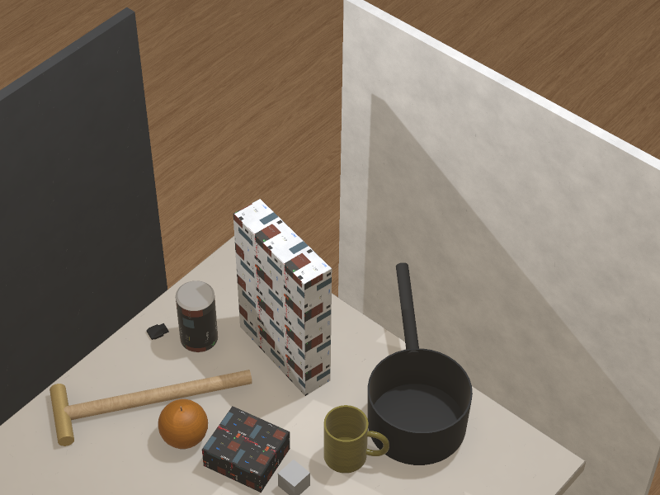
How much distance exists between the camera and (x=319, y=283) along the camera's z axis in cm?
223.9

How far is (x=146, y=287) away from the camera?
2988 millimetres

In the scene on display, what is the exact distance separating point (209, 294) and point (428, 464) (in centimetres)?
46.2

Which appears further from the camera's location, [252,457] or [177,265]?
[177,265]

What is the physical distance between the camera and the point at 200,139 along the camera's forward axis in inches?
162.82

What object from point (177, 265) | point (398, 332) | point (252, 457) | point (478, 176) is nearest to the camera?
point (252, 457)

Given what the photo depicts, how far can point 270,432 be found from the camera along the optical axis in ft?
7.61

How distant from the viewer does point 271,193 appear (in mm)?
3992

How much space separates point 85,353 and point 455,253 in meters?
0.78

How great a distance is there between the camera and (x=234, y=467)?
2286 millimetres

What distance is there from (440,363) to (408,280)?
158 mm

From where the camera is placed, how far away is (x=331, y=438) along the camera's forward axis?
7.448 feet

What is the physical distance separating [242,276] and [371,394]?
293 mm

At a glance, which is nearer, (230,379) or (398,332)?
(230,379)

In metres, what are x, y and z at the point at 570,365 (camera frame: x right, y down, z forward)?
(0.462, 0.226, 2.758)

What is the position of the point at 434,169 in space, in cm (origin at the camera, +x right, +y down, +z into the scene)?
(19.6, -14.6, 268.9)

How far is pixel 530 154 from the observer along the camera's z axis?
8.141 ft
